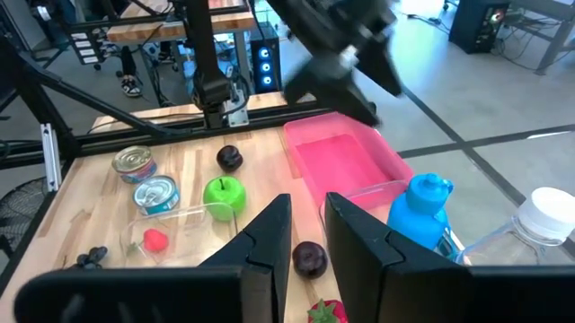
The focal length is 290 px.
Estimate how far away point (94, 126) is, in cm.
82.3
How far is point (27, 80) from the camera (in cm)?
58.6
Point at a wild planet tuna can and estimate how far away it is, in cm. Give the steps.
Location: (156, 194)
Opposite edges: (135, 201), (176, 188)
Apparent size = sqrt((176 - 135)**2 + (201 - 188)**2) = 43 px
True size ~ 7.9 cm
Depth = focal length * true size / apparent size = 290 * 7.9 / 43 = 53.3 cm
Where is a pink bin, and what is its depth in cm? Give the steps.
Location: (344, 157)
Opposite edges: (298, 166), (385, 141)
Apparent size = sqrt((385 - 298)**2 + (166 - 141)**2) = 91 px
True size ~ 19.4 cm
Depth = focal length * true size / apparent size = 290 * 19.4 / 91 = 61.8 cm
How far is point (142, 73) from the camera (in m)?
2.644
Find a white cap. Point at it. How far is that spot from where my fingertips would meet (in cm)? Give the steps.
Where the fingertips would meet: pixel (314, 209), depth ~ 10.9 cm
White cap: pixel (545, 212), depth ~ 19.4 cm
Forward = object depth - fingertip depth = 19.4 - 10.9 = 8.5 cm
Right of the fingertips ~ 16.3 cm
Down from the fingertips ~ 1.7 cm
Distance = sqrt(forward**2 + right**2 + down**2) = sqrt(8.5**2 + 16.3**2 + 1.7**2) = 18.5 cm
